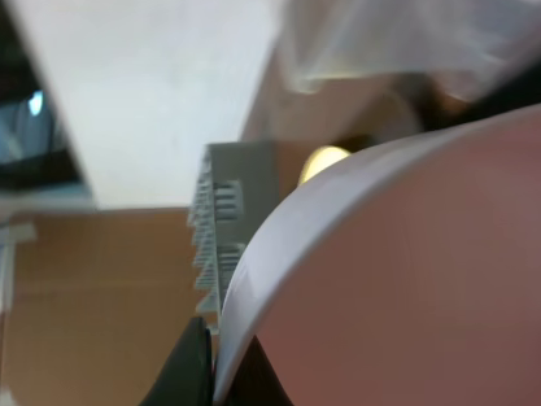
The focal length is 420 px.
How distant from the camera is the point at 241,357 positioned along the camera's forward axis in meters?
0.073

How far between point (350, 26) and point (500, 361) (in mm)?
144

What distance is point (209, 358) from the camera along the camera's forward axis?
2.92 inches

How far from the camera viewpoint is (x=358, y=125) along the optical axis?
1.188 ft

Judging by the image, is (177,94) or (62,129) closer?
(177,94)

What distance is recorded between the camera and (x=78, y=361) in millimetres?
1051

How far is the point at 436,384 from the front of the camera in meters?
0.150

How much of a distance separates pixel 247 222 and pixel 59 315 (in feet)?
2.539

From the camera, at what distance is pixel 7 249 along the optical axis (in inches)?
43.50

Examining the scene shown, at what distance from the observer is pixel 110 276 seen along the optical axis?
1.138 metres

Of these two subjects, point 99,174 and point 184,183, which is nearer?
point 99,174

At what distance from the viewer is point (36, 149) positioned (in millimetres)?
1207

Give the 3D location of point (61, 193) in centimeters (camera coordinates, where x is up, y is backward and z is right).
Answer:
(2.7, -118.5, -62.4)

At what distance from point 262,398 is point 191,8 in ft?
1.845

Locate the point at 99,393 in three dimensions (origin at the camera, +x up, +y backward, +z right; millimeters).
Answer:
(-490, -1033, -439)

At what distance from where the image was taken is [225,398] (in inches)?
2.48

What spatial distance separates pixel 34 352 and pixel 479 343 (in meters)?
1.175

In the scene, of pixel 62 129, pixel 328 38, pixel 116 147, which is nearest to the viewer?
pixel 328 38

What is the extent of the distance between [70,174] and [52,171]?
5.7cm

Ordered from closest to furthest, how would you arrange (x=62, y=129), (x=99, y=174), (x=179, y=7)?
(x=179, y=7) < (x=62, y=129) < (x=99, y=174)

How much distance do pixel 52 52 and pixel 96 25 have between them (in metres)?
0.095

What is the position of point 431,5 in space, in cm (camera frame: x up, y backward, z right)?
(11.6, -25.9, 9.3)

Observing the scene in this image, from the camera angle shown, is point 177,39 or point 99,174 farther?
point 99,174
